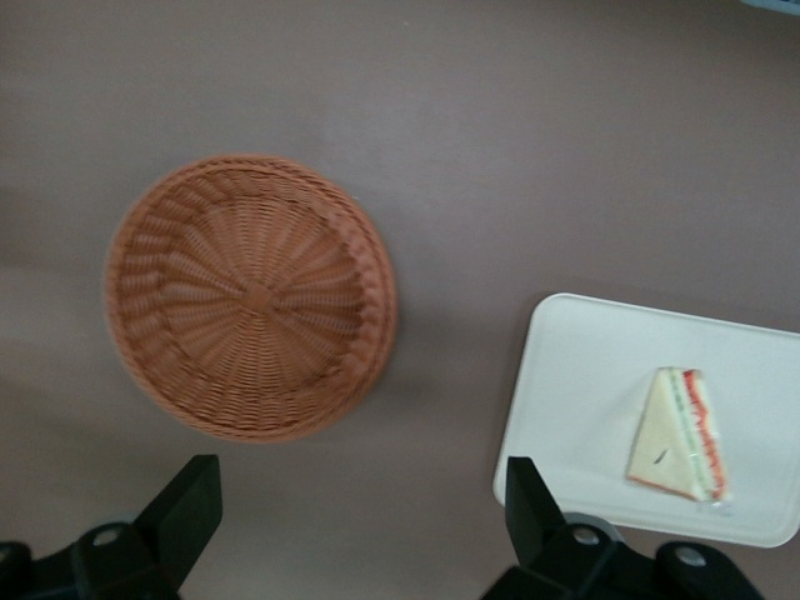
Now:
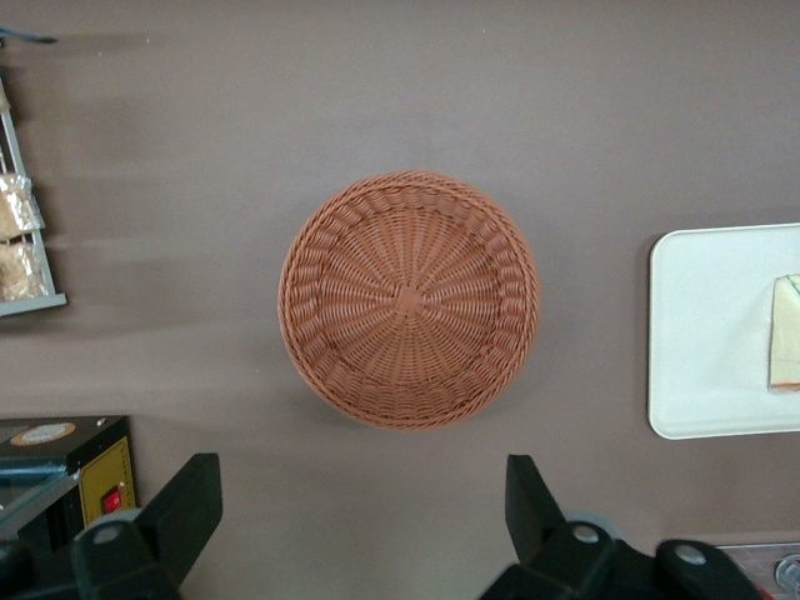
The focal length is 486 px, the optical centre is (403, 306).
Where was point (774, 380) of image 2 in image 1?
[631, 472]
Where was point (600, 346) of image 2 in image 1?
[460, 396]
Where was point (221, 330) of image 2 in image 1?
[52, 282]
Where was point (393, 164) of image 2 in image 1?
[276, 146]
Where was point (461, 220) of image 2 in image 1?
[335, 226]
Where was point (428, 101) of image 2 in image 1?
[328, 86]
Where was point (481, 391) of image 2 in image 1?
[313, 415]
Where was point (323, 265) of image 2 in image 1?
[175, 238]
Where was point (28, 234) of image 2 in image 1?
out of view
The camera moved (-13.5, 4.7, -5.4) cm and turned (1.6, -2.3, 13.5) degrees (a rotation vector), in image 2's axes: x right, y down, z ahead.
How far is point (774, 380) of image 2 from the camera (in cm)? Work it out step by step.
Same point in image 1: (631, 472)
Lens distortion: small
Without the rotation = (631, 472) rotated by (-1.6, 2.3, -13.5) degrees = (693, 429)
Parallax in x = 693 - 774 = -81 px
Pixels from centre = 693 - 403 = 290 px
Depth = (focal length × move right - pixels from centre × move ahead) / parallax = (486 × (-13.5) - 290 × (-5.4)) / (-81) = (-6561 - (-1566)) / (-81) = -4995 / (-81) = 61.7 cm
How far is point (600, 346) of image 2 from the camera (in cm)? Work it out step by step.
Same point in image 1: (460, 396)
Lens distortion: small
Without the rotation = (460, 396) rotated by (-1.6, 2.3, -13.5) degrees = (501, 392)
Parallax in x = 501 - 600 = -99 px
Pixels from centre = 501 - 403 = 98 px
Depth = (focal length × move right - pixels from centre × move ahead) / parallax = (486 × (-13.5) - 98 × (-5.4)) / (-99) = (-6561 - (-529.2)) / (-99) = -6031.8 / (-99) = 60.9 cm
